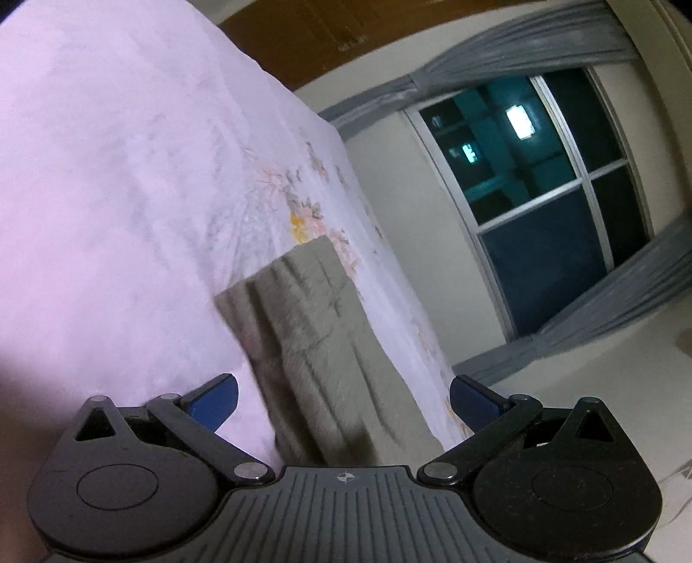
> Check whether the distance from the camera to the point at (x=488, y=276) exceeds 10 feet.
No
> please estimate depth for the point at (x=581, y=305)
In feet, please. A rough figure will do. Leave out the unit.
5
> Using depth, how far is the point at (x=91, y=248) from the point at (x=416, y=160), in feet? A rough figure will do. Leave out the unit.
6
